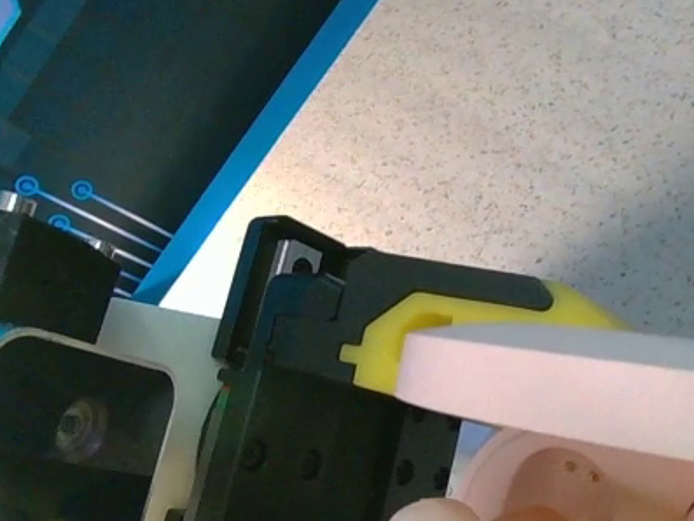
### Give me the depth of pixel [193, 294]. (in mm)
Around 620mm.

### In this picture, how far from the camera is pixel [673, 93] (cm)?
The depth is 39.0cm.

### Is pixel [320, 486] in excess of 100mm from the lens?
Yep.

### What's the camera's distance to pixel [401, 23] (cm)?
58.6cm.

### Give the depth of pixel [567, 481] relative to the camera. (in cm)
Roughly 9.6cm from the viewpoint.

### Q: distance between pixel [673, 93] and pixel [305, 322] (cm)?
Somewhere around 34.3cm.

